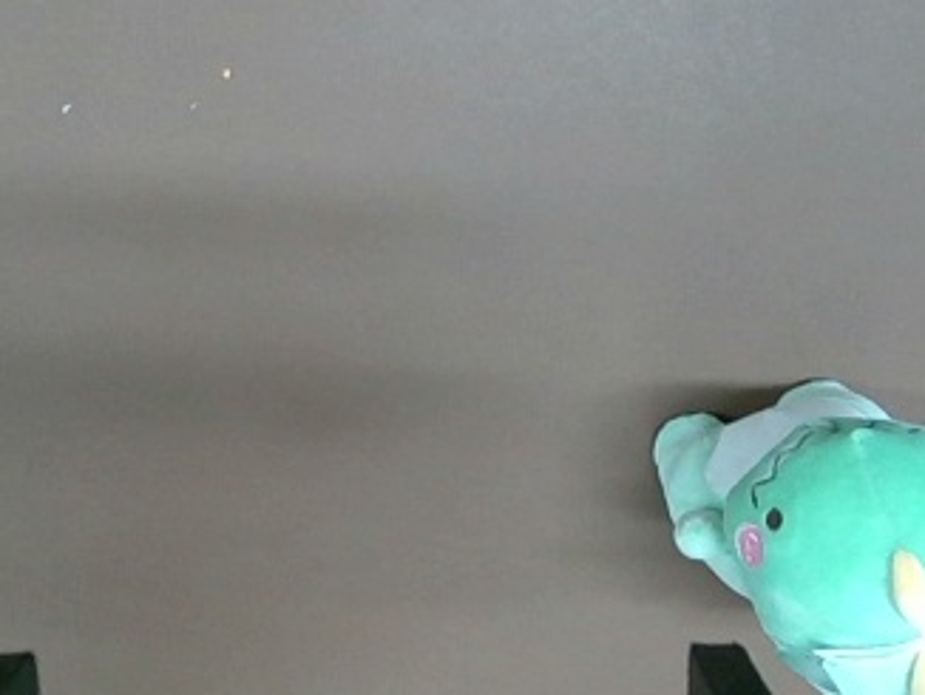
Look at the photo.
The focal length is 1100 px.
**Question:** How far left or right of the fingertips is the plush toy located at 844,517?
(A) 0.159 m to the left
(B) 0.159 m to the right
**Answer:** (B)

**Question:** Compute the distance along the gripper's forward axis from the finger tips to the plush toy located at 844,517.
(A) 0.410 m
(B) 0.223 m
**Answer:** (B)

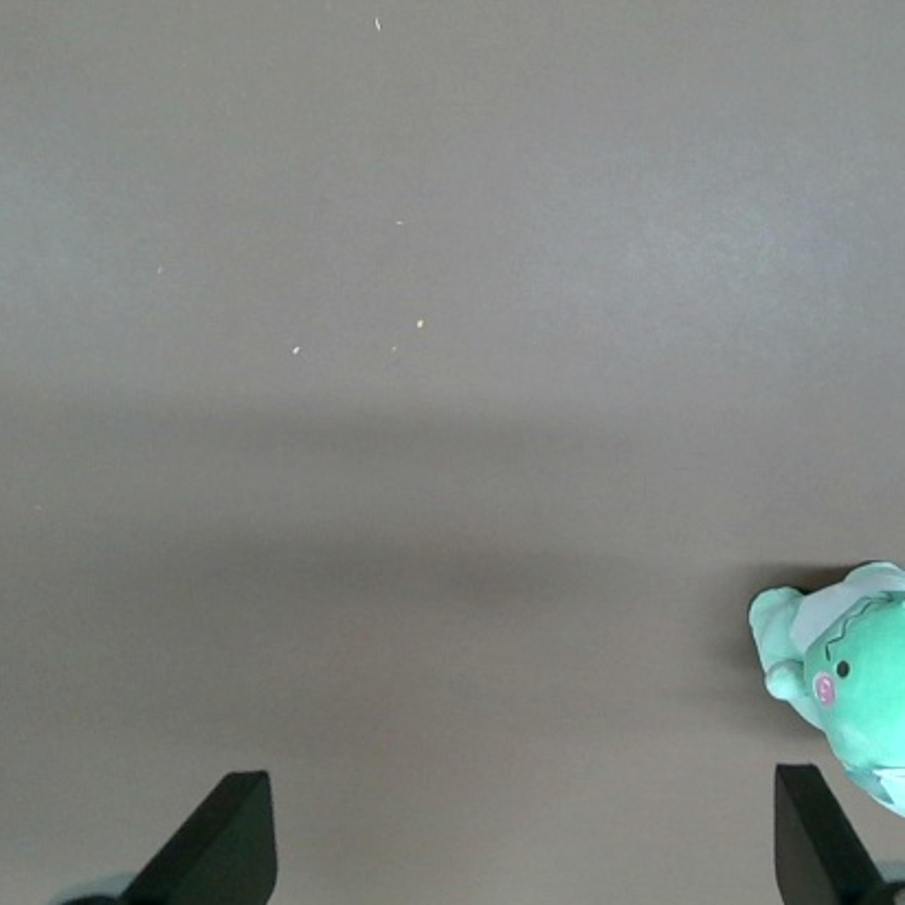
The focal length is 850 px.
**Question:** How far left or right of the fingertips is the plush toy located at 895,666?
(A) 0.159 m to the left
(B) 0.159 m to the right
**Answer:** (B)

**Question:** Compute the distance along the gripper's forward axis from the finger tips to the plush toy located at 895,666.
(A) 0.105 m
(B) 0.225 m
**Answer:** (B)

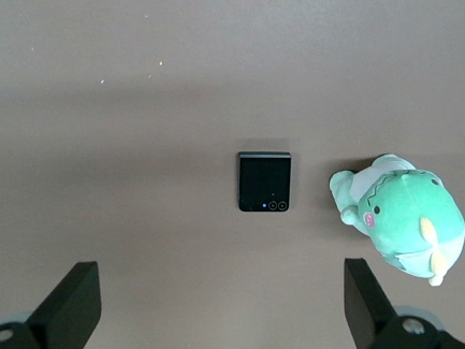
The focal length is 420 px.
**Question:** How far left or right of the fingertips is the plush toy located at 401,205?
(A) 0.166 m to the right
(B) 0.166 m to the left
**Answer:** (A)

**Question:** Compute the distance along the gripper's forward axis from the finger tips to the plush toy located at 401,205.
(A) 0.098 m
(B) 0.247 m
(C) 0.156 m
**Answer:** (B)

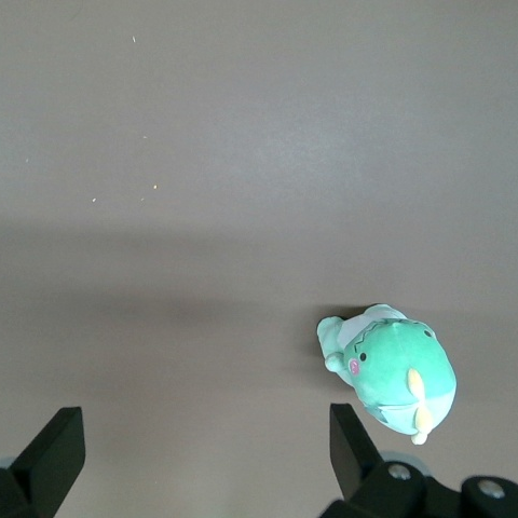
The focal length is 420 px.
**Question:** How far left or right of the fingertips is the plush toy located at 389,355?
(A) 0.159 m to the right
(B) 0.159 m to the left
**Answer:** (A)

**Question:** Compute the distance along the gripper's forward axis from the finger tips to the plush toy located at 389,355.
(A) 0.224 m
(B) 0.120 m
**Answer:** (A)

